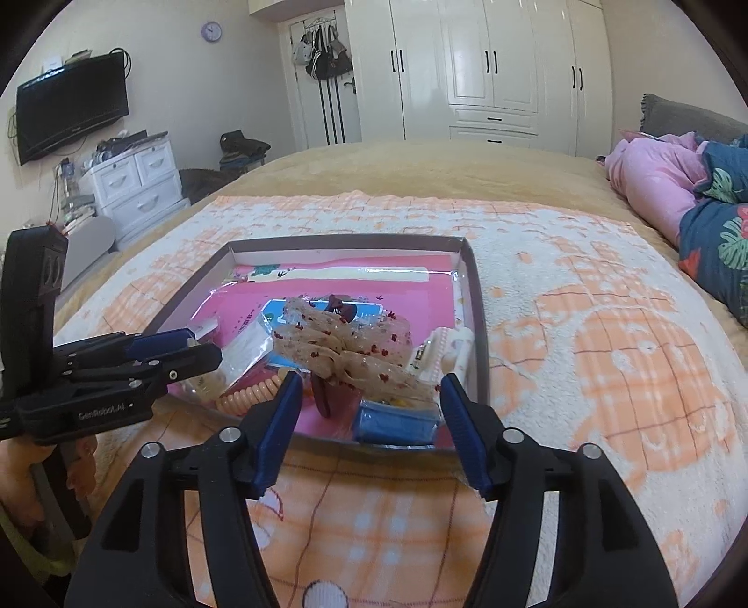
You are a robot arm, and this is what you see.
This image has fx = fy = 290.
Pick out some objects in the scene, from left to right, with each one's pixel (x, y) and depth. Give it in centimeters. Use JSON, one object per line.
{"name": "beige spiral hair tie", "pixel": [237, 403], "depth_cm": 18.3}
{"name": "clear plastic packet", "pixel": [254, 343], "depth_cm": 22.0}
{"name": "pink box", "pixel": [433, 282], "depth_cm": 29.3}

